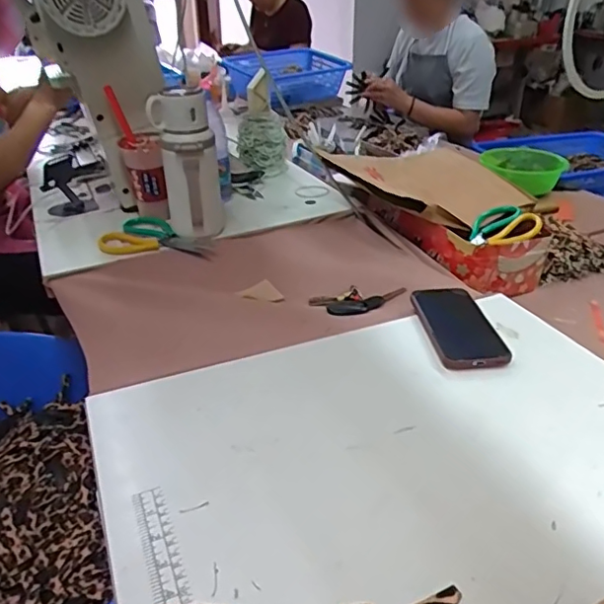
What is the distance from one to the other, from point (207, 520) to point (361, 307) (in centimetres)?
38.4

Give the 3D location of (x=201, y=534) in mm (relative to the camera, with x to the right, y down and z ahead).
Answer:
(-77, 178, 434)

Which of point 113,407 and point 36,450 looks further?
point 36,450

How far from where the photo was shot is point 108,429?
0.533 meters

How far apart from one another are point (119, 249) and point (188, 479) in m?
0.474

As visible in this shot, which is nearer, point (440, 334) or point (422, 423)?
point (422, 423)

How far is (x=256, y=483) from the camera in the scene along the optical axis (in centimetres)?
47.4

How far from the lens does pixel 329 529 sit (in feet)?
1.451

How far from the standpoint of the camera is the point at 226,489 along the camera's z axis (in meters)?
0.469

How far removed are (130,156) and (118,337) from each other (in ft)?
0.925

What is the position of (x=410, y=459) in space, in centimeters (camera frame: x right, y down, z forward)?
(9.7, 14.2, 51.0)

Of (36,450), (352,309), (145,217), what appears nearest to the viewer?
(352,309)

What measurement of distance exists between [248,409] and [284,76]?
1819 mm

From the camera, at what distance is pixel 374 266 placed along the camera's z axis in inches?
33.59

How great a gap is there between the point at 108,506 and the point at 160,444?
0.234 feet

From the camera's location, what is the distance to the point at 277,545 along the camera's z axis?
0.426 metres

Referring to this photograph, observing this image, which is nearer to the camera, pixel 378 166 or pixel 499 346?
pixel 499 346

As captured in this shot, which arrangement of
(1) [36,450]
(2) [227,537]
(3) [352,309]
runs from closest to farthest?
(2) [227,537], (3) [352,309], (1) [36,450]

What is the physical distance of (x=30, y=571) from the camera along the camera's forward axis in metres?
0.721

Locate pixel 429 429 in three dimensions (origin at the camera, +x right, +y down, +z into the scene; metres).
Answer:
(0.122, 0.122, 0.543)

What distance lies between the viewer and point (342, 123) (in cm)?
189.3

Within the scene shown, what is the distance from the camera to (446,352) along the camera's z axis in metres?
0.637

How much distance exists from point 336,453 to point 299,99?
73.37 inches
